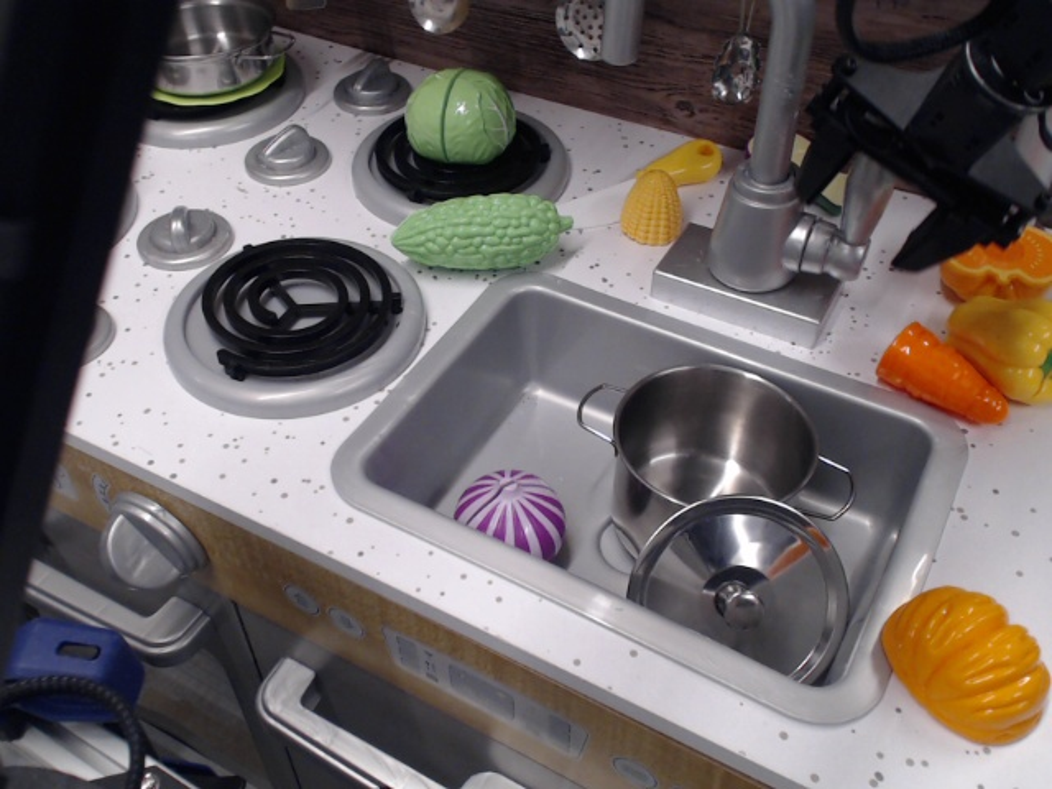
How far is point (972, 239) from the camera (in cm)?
40.8
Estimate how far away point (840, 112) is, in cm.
40.4
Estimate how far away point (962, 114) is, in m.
0.369
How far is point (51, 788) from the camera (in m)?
0.261
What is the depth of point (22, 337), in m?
0.137
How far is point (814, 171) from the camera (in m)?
0.428
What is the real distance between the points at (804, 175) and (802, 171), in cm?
0.2
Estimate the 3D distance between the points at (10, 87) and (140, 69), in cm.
1.5
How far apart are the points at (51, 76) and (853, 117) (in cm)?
35.0
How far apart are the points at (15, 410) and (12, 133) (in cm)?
4.2
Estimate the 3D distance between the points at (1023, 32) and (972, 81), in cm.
2.2
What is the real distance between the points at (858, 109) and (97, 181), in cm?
34.2
